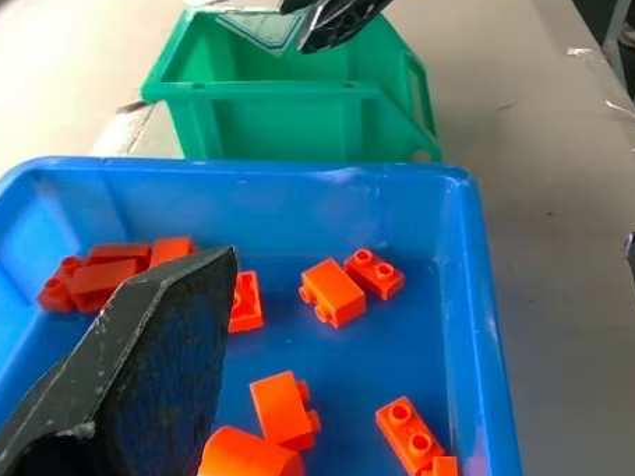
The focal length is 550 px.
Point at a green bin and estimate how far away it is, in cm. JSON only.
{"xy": [350, 101], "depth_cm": 29.0}
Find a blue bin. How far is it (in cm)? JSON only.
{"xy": [426, 345], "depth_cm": 25.5}
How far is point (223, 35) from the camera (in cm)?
36.5
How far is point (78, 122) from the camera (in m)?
0.394
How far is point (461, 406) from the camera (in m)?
0.218
